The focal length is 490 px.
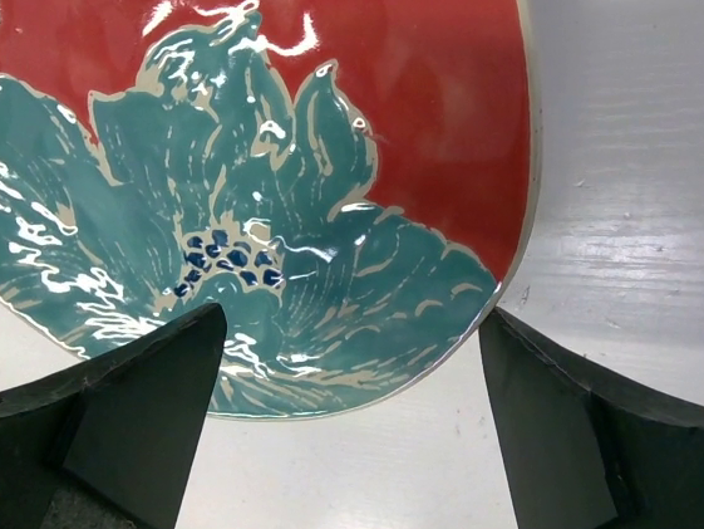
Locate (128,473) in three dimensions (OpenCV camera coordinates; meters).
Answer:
(-0.042, 0.040, 0.095)

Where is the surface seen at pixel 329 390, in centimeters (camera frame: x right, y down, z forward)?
(-0.8, 4.5, 17.8)

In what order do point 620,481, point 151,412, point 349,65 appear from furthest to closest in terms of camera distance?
1. point 349,65
2. point 151,412
3. point 620,481

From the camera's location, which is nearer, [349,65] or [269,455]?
[349,65]

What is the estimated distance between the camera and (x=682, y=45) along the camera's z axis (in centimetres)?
12.5

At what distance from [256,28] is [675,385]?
0.609 feet

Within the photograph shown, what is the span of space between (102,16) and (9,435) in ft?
0.403

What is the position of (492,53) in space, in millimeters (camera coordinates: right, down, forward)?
(32, -48, 108)

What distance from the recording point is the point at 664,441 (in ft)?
0.179

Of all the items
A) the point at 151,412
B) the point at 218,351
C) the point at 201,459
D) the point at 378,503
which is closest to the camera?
the point at 151,412

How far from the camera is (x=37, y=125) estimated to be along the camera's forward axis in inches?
6.59

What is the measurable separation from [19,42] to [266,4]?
0.084 meters

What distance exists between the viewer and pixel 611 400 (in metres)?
0.076

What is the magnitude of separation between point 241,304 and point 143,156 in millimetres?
61

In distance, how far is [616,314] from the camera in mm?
169

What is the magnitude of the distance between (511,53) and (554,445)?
0.082 metres

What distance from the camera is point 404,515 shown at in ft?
0.861

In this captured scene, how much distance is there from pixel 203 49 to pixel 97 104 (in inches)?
1.78

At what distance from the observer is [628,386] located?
0.084 meters

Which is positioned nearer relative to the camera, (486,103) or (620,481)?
(620,481)

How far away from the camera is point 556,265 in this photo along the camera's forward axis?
166mm

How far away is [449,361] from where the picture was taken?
200 millimetres

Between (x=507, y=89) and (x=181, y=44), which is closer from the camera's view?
(x=507, y=89)
